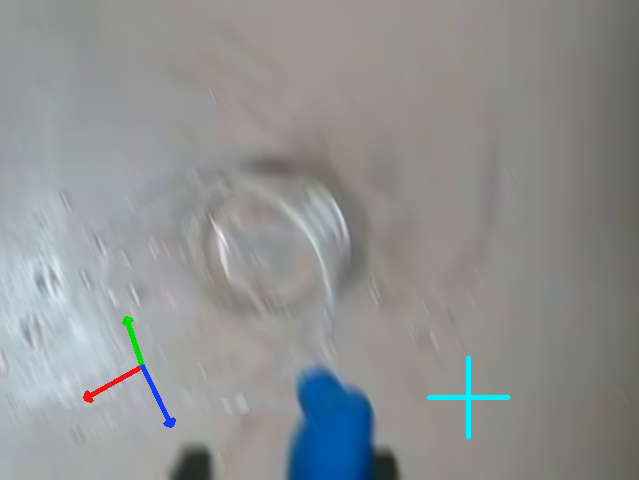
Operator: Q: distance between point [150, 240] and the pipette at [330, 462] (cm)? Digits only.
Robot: 25.5
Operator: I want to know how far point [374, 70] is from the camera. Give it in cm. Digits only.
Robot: 33.9
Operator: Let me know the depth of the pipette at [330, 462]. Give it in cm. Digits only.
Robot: 13.6
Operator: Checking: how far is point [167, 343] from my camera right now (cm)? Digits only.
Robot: 37.5
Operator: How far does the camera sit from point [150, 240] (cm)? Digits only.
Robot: 36.7
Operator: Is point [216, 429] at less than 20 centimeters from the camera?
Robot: No.
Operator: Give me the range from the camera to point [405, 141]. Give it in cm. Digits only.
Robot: 34.3
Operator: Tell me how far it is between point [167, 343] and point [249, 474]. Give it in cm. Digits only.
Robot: 9.4
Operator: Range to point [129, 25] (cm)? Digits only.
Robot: 35.0
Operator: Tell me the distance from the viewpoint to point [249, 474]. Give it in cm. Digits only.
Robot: 38.2
